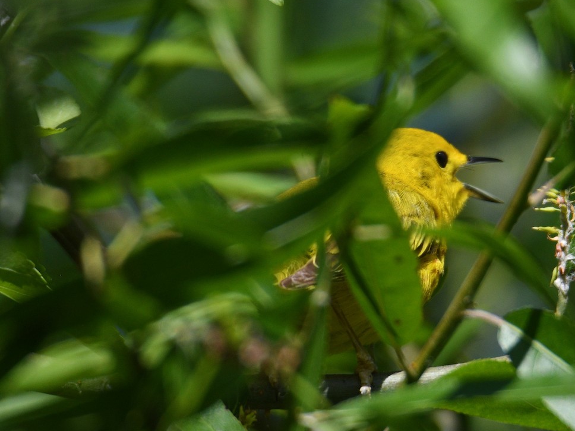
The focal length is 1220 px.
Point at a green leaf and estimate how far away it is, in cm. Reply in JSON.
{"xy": [220, 152], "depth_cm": 32.3}
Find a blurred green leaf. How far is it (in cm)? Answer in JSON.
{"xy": [496, 403], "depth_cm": 36.7}
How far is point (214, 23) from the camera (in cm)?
50.3
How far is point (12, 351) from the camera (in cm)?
31.0
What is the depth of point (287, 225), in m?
0.322
